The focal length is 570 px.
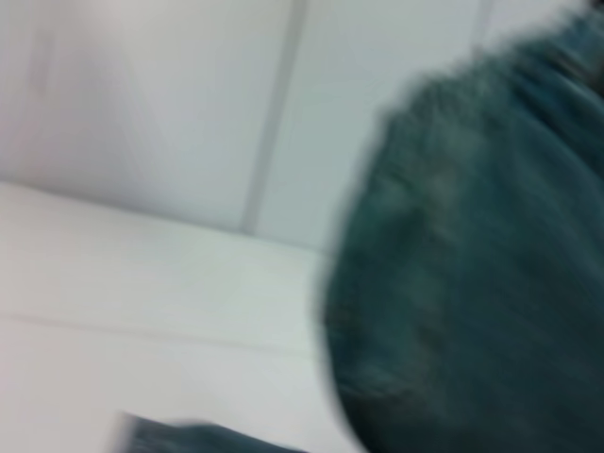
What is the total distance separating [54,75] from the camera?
0.812 meters

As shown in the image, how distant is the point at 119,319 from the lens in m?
0.441

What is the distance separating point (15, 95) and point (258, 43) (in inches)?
14.05

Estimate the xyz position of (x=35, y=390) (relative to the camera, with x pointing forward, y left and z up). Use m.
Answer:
(0.307, 0.137, -0.085)

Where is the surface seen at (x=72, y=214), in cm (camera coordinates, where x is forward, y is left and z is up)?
(76.4, 29.5, 2.0)

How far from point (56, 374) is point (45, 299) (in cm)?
12.1

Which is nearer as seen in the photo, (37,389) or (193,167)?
(37,389)

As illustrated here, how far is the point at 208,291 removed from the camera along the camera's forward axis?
1.963 feet

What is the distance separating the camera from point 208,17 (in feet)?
2.803

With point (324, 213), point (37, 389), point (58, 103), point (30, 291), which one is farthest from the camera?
point (324, 213)

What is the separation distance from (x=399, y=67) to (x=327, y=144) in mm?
179

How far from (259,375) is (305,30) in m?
0.653

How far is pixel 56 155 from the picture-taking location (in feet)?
2.785

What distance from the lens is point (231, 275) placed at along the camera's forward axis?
2.295 ft

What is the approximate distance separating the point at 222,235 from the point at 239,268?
0.750 feet

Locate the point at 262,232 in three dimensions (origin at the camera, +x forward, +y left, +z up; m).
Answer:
(1.033, 0.059, -0.006)

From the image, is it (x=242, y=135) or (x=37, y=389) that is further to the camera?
(x=242, y=135)

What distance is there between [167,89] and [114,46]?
0.092 m

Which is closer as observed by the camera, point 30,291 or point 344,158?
point 30,291

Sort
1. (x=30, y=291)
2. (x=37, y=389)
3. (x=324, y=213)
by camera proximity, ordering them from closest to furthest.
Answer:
(x=37, y=389)
(x=30, y=291)
(x=324, y=213)

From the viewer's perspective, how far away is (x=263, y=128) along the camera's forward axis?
95.1cm

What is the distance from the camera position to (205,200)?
0.953 meters

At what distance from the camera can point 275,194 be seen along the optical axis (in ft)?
3.325
